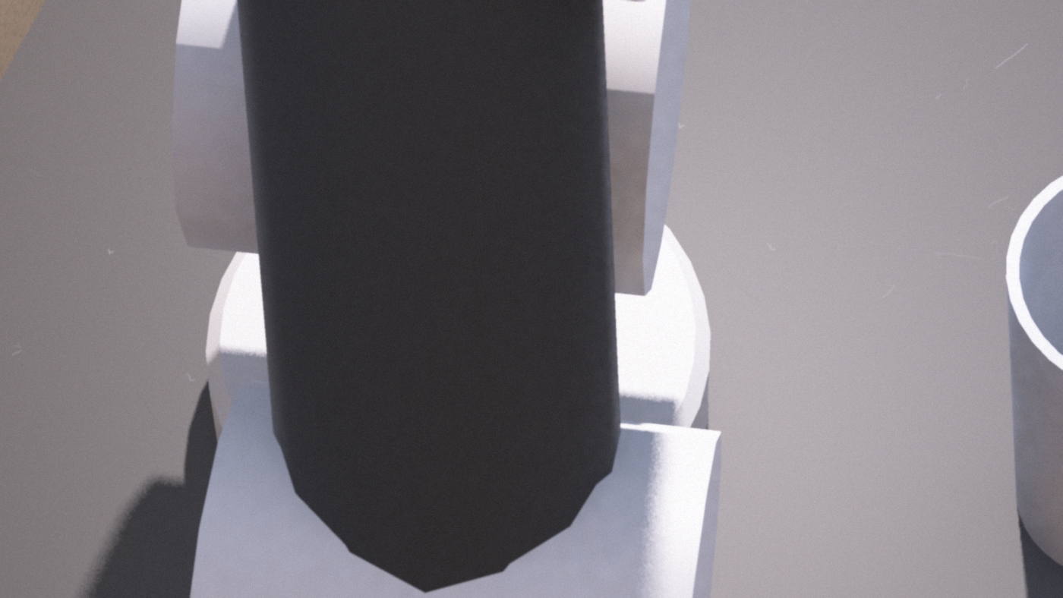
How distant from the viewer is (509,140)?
84.9 cm

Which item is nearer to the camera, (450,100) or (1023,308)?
(450,100)

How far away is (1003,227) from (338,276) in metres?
0.315

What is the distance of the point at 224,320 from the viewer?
107.3cm

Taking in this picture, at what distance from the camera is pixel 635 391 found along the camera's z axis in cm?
105.9

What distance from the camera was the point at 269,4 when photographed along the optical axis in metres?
0.847

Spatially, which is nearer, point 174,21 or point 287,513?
point 287,513

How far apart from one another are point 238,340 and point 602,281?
20.7 cm

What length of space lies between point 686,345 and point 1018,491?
3.72 inches

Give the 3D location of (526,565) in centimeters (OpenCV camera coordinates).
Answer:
(-0.1, 5.8, 89.0)

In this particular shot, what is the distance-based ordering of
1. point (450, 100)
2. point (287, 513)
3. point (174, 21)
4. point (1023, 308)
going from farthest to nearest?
point (174, 21) > point (1023, 308) > point (287, 513) > point (450, 100)

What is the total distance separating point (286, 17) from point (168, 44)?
32.8cm

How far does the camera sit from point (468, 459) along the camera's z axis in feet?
2.879

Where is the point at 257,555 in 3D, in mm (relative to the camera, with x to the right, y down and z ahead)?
(-60, 56, 895)

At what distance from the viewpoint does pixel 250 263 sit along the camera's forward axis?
1.083 meters

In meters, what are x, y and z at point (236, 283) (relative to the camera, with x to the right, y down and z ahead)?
(-0.078, -0.004, 1.079)

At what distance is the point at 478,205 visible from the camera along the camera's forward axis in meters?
0.851

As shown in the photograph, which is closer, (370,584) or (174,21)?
(370,584)

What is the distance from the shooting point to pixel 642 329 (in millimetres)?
1069

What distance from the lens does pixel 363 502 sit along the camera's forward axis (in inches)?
34.89

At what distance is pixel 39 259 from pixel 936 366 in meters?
0.247

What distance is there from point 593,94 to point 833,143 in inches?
11.33

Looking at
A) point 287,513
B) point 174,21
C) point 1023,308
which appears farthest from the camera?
point 174,21
